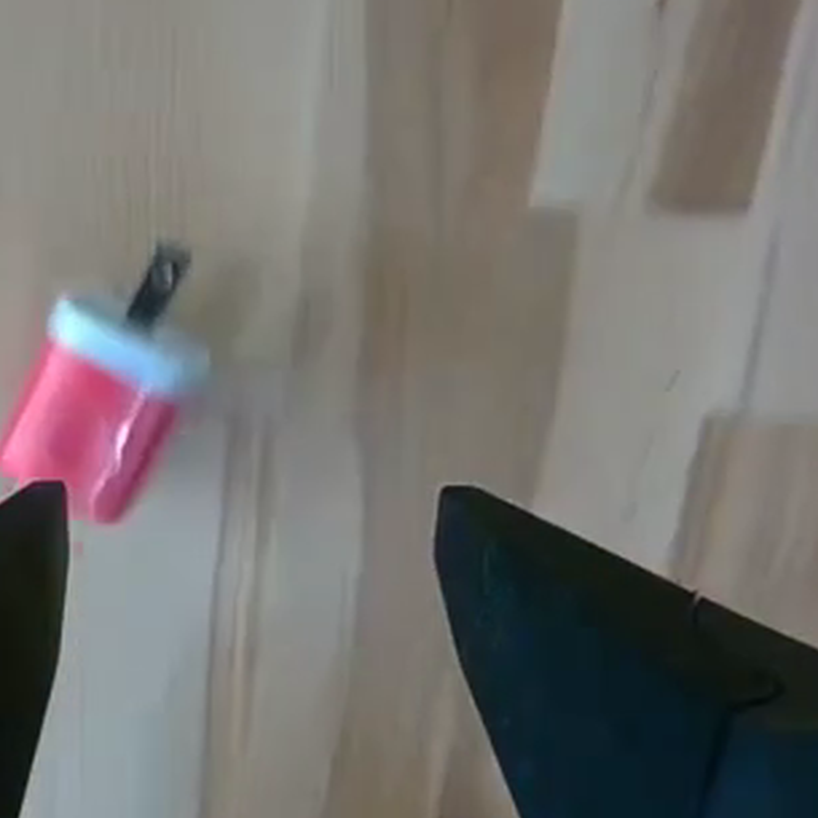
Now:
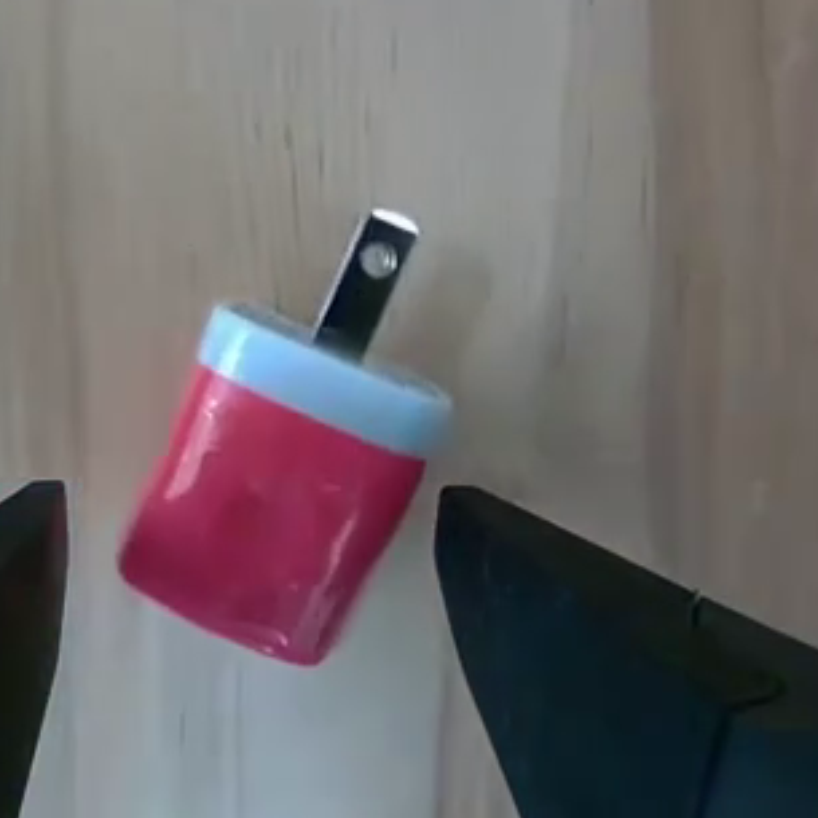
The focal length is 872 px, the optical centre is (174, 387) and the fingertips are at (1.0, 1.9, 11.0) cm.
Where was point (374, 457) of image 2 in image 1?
[152, 400]
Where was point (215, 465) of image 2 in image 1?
[55, 401]
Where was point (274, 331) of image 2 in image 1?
[94, 317]
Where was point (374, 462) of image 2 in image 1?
[152, 403]
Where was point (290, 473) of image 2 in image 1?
[101, 408]
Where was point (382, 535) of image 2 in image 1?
[156, 447]
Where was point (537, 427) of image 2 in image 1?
[286, 372]
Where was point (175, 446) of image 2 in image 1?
[28, 390]
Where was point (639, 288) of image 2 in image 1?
[355, 285]
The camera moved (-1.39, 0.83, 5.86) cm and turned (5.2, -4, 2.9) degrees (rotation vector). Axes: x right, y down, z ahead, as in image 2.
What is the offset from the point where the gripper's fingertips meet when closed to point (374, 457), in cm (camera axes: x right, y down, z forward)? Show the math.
Same point in image 1: (152, 400)
Lens distortion: small
Corrected for the turn = (152, 400) rotated by (-5.2, 4, -2.9) degrees = (216, 479)
Shift in x = 216 - 374 = -158 px
Pixels from centre = 216 - 174 = 42 px
Depth = (focal length * move right - pixels from centre * move ahead) / shift = (872 * (-1.39) - 42 * 5.86) / (-158) = (-1212.08 - 246.12) / (-158) = -1458.2 / (-158) = 9.2 cm
Right of the camera = (x - centre x) * depth / focal length = (374 - 174) * 9.2 / 872 = 2.1 cm
Down from the camera = (y - centre y) * depth / focal length = (457 - 387) * 9.2 / 872 = 0.7 cm
From the fingertips = (right, down, depth) - fingertips = (2.1, 0.7, 9.2) - (1.0, 1.9, 11.0) = (1.1, -1.2, -1.8) cm
Between the fingers? maybe
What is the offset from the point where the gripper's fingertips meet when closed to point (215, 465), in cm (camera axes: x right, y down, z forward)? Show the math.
Same point in image 1: (55, 401)
Lens distortion: small
Corrected for the turn = (55, 401) rotated by (-5.2, 4, -2.9) degrees = (119, 485)
Shift in x = 119 - 215 = -96 px
Pixels from centre = 119 - 174 = -55 px
Depth = (focal length * move right - pixels from centre * move ahead) / shift = (872 * (-1.39) - (-55) * 5.86) / (-96) = (-1212.08 - (-322.3)) / (-96) = -889.78 / (-96) = 9.3 cm
Right of the camera = (x - centre x) * depth / focal length = (215 - 174) * 9.3 / 872 = 0.4 cm
Down from the camera = (y - centre y) * depth / focal length = (465 - 387) * 9.3 / 872 = 0.8 cm
From the fingertips = (right, down, depth) - fingertips = (0.4, 0.8, 9.3) - (1.0, 1.9, 11.0) = (-0.6, -1.1, -1.7) cm
Between the fingers? maybe
